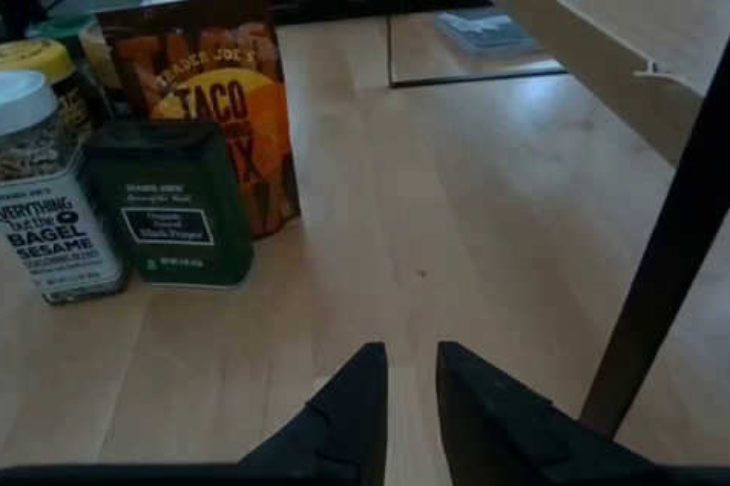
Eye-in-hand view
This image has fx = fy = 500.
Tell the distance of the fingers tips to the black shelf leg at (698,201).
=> 6.1 centimeters
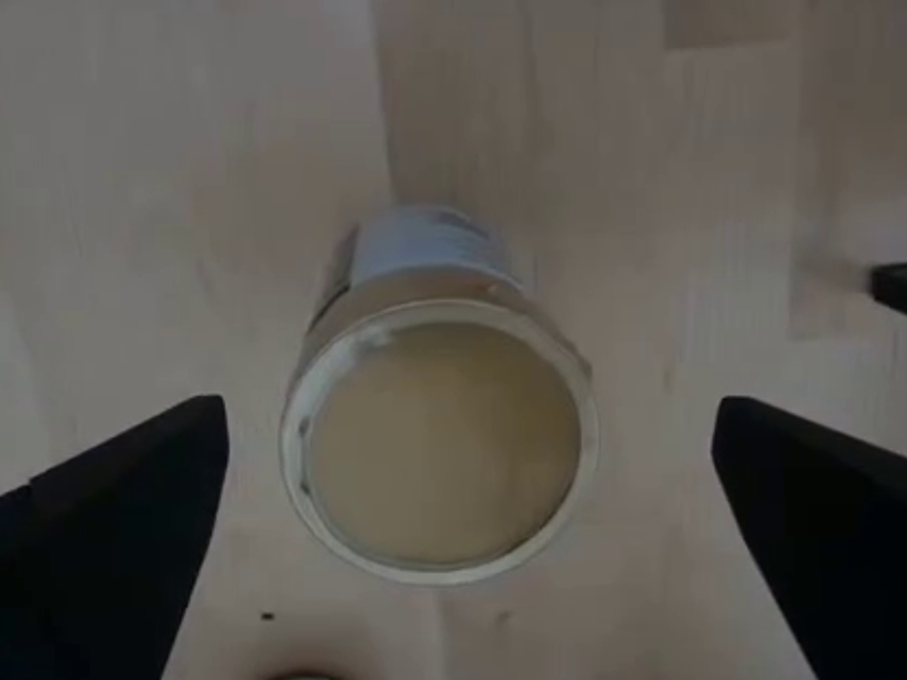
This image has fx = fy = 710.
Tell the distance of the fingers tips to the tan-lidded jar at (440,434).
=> 1.7 centimeters
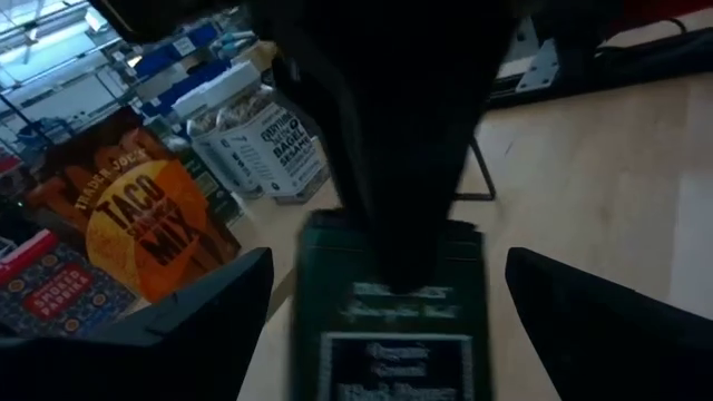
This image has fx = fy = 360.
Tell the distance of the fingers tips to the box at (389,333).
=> 1.9 centimeters
